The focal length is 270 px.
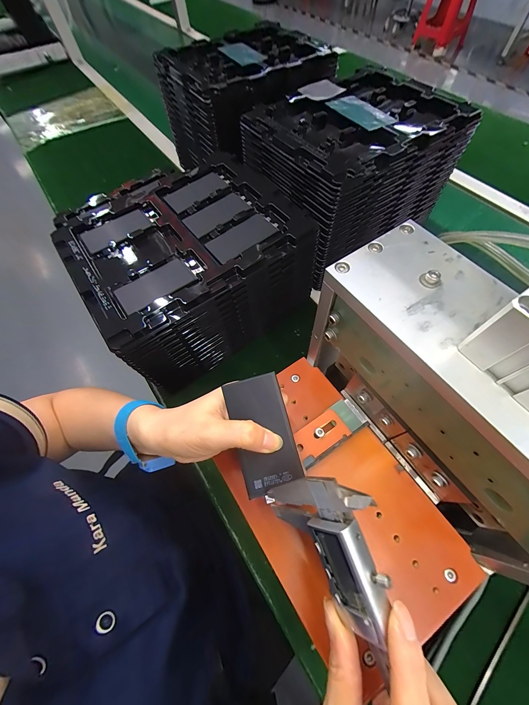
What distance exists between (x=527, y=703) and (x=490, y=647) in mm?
42

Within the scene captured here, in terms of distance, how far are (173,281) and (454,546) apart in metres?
0.380

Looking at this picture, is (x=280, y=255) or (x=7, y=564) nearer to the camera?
(x=7, y=564)

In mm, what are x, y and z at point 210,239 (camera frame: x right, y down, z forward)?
(-67, -141, 339)

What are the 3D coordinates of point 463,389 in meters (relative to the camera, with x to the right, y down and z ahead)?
(0.104, 0.019, 0.142)

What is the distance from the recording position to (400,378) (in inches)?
7.09

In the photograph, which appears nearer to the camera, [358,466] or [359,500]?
[359,500]

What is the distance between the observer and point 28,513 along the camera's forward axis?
193mm

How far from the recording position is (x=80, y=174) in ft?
2.964

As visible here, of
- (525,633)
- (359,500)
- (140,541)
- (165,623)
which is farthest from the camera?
(525,633)

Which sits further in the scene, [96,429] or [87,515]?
[96,429]

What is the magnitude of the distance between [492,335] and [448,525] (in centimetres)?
18.3

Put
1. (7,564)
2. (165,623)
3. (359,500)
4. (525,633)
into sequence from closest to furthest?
(359,500), (7,564), (165,623), (525,633)

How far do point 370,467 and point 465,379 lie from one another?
0.445ft

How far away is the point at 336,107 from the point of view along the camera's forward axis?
0.390 metres

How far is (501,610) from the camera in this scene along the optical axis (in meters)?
0.285

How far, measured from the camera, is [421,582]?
210 millimetres

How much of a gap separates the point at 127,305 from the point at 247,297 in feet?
0.477

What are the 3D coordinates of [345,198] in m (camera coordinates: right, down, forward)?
(0.100, -0.190, 0.336)

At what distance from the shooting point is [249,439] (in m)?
0.186

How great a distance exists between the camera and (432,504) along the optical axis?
9.05 inches

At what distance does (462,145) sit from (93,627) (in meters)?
0.674

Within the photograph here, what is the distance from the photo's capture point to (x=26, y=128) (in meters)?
0.895
